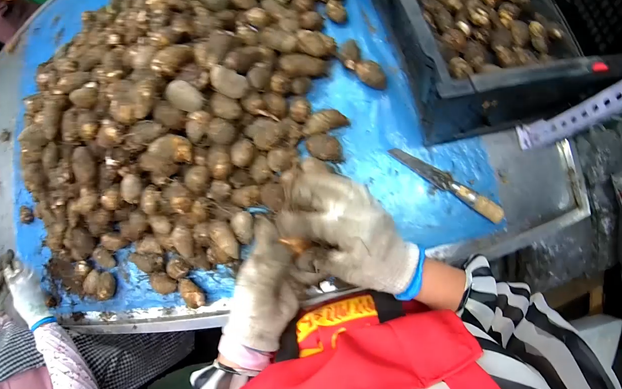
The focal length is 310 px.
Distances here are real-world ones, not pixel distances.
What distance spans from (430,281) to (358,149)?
23.2 centimetres

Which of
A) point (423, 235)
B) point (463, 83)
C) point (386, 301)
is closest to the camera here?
point (463, 83)

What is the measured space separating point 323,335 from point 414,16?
0.346 meters

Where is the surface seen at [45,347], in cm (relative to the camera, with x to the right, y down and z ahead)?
(-47.5, 28.4, 34.8)

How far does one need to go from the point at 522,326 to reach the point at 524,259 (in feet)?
3.145

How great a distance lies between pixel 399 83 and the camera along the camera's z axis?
461 millimetres

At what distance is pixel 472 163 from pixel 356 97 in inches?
8.40

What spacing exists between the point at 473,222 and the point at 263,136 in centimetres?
34.2

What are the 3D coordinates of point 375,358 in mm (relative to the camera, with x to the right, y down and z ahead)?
(53, 126, 212)

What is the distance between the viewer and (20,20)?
37.40 inches

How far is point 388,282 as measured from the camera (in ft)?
0.990

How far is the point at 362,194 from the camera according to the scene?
326 mm

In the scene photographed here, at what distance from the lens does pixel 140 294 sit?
492 mm

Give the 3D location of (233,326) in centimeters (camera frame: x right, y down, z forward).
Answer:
(-8.5, 14.9, 31.7)

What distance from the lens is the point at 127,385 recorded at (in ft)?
1.695

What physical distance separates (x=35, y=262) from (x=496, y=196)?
3.394ft

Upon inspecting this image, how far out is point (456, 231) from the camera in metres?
0.435

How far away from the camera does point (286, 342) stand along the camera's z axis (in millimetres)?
341

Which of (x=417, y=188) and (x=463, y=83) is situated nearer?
(x=463, y=83)

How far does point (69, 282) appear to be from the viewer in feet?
1.720

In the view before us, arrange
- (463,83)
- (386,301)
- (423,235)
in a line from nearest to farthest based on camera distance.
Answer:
(463,83)
(386,301)
(423,235)
